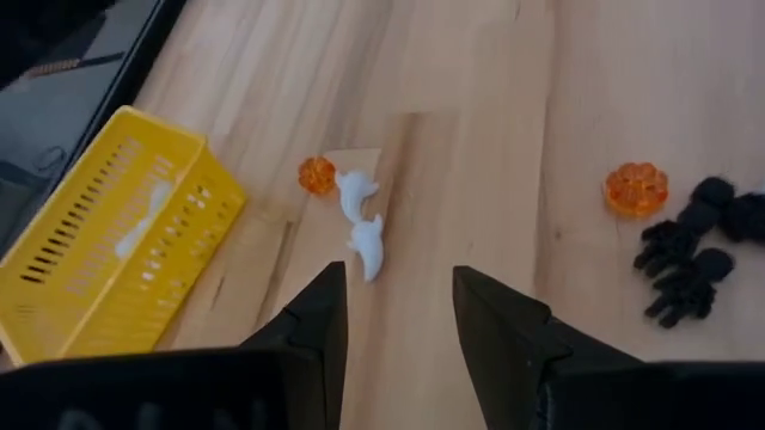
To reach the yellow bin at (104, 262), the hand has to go left.
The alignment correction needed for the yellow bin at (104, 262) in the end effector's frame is 22 cm to the left and 7 cm down.
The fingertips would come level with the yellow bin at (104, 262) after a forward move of 16 cm.
